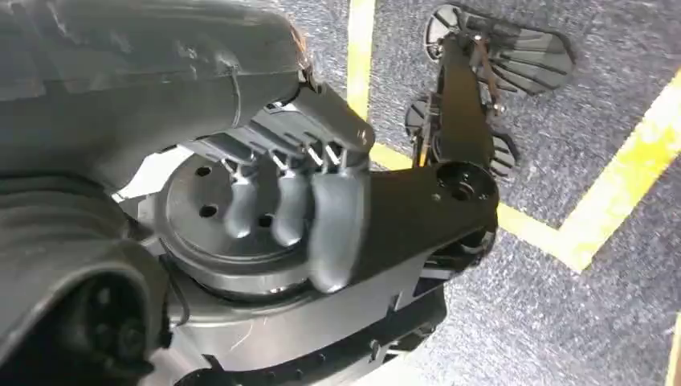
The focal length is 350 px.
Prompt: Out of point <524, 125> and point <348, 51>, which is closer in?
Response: Point <524, 125>.

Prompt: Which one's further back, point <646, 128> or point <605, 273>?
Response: Point <605, 273>.

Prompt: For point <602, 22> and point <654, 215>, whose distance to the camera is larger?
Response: Point <654, 215>.

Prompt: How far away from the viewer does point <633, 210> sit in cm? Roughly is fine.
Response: 55 cm.

